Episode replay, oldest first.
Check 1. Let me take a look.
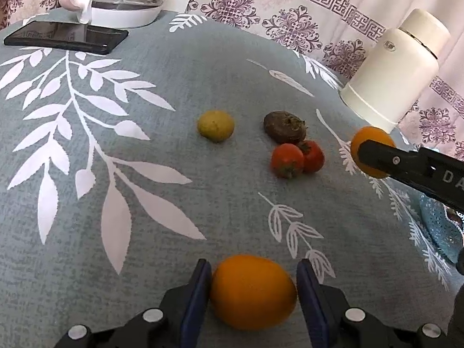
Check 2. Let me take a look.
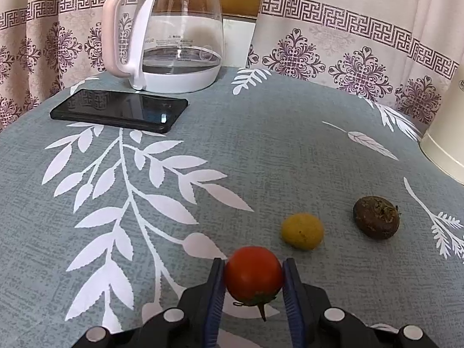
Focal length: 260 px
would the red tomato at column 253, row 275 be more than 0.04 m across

No.

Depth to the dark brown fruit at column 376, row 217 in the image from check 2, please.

The camera is 0.190 m from the dark brown fruit at column 376, row 217 in the image from check 2.

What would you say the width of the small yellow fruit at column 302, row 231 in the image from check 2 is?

Roughly 0.030 m.

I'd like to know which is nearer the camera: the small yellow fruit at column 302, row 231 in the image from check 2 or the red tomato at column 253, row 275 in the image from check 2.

The red tomato is nearer.

